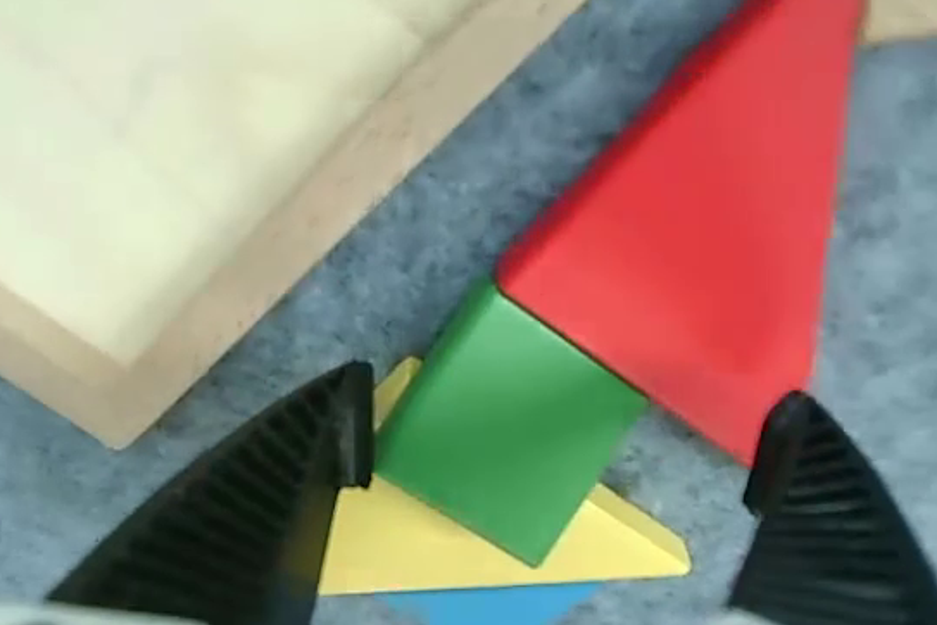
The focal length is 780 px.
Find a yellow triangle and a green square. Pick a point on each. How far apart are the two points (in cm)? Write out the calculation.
Yellow triangle: pixel (420, 549), depth ≈ 14.3 cm
Green square: pixel (515, 420), depth ≈ 12.3 cm
Offset across the image ≈ 3.2 cm
Depth offset = 14.3 - 12.3 = 2.0 cm
Distance = sqrt(offset across the image^2 + depth offset^2) = sqrt(3.2^2 + 2.0^2) = 3.8 cm
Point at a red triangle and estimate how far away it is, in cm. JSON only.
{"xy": [713, 221], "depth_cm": 11.1}
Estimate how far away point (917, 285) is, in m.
0.126
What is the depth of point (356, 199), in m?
0.114
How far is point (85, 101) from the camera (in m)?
0.117
